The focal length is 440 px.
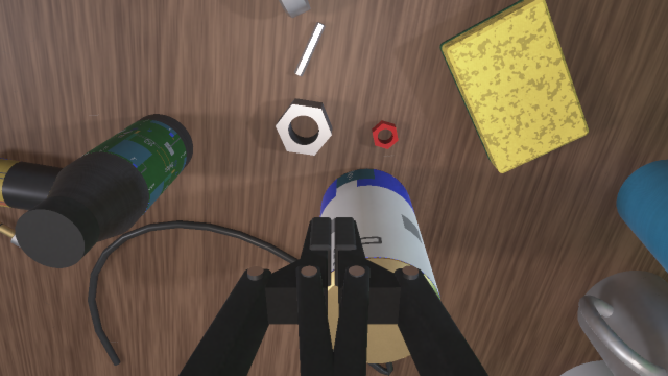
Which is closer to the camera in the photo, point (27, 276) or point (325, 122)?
point (325, 122)

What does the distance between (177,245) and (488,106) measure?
0.25 meters

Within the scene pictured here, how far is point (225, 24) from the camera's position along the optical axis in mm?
278

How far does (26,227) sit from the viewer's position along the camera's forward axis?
0.628ft

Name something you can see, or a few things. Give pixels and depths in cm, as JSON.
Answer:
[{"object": "can", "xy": [381, 244], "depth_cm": 21.9}, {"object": "battery", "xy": [25, 183], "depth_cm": 29.4}, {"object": "sponge", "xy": [516, 85], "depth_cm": 26.4}, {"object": "bottle", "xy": [104, 191], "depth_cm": 21.3}, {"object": "nut", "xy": [300, 141], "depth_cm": 29.7}]

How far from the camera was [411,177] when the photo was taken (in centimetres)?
31.8

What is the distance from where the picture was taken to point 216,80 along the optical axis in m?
0.29

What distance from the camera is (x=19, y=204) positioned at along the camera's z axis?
0.30m

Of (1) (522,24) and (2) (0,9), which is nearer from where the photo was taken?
(1) (522,24)

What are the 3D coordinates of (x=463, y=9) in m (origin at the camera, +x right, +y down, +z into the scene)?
(0.080, -0.109, 0.271)

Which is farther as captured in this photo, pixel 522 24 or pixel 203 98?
pixel 203 98

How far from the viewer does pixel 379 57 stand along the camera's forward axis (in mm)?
284

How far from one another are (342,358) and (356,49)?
22.5cm

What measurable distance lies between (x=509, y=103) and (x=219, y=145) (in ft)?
0.64

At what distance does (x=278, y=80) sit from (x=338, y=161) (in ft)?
0.23

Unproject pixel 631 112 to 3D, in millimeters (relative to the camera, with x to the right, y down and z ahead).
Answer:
(199, -50, 295)

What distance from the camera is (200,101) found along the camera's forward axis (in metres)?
0.30

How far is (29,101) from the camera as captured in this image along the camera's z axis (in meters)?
0.30
